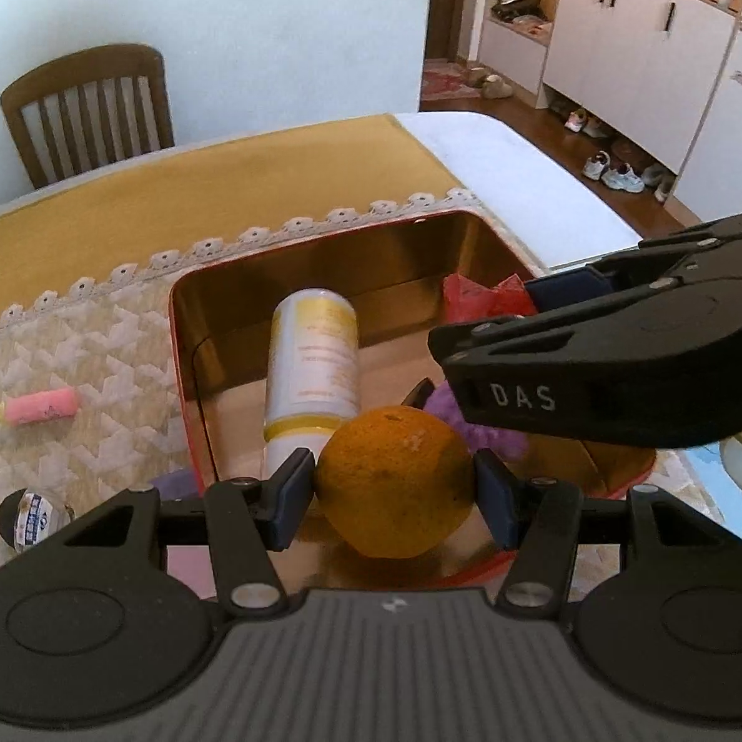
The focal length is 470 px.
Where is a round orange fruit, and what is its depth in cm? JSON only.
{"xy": [392, 475], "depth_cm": 12.9}
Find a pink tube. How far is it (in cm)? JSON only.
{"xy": [49, 405], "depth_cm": 22.3}
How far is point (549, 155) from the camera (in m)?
2.012
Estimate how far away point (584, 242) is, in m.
0.372
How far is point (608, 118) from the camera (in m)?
1.918
